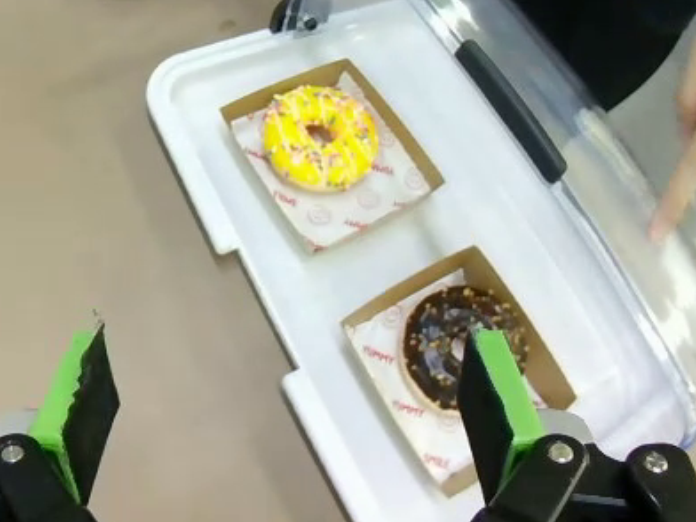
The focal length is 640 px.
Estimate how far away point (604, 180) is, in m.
0.33
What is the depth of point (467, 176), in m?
0.54
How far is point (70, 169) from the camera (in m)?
0.50
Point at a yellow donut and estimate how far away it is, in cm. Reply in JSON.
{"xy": [320, 139], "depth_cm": 51.8}
